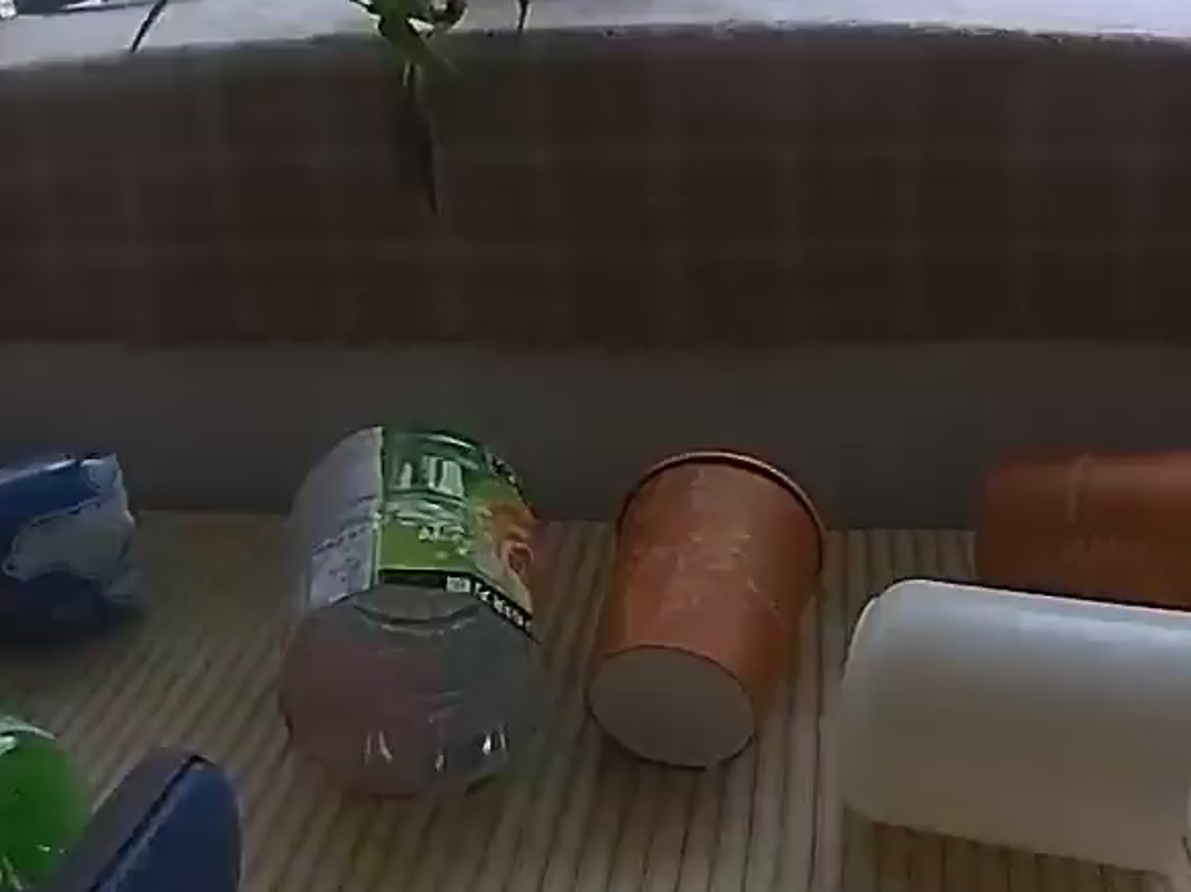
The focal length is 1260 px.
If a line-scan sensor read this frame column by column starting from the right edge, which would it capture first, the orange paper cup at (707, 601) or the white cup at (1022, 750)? the white cup
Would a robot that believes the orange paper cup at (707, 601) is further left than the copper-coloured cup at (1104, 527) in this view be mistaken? no
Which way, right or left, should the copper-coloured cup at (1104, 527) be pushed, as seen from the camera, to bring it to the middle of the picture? left
